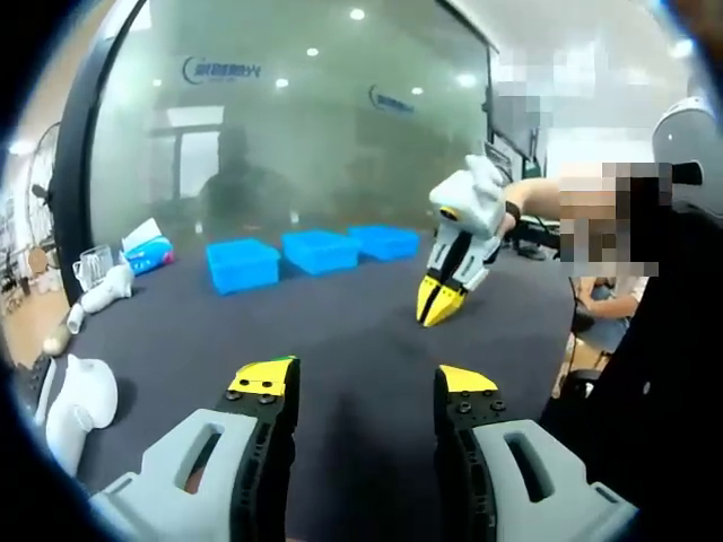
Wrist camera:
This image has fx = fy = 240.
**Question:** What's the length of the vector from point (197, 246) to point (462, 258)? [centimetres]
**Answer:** Roughly 64.3 cm in a straight line.

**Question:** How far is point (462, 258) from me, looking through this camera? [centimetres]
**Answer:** Looks like 30.2 cm.

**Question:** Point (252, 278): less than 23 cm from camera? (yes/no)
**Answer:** no

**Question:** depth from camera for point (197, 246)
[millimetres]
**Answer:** It's 536 mm away.

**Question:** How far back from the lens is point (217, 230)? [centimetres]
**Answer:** The camera is 56.3 cm from point (217, 230).

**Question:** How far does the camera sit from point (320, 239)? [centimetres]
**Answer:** Looks like 58.3 cm.

